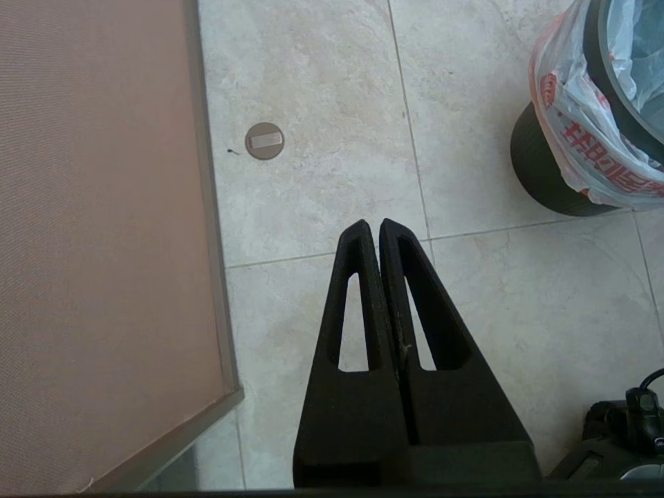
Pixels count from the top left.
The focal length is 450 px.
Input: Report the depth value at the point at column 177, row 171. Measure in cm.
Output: 53.4 cm.
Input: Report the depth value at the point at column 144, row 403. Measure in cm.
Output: 37.0 cm.
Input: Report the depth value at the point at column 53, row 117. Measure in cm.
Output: 29.9 cm.
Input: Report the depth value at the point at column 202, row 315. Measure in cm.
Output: 54.5 cm.
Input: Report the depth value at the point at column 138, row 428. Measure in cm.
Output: 35.9 cm.
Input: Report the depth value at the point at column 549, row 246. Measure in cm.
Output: 64.5 cm.
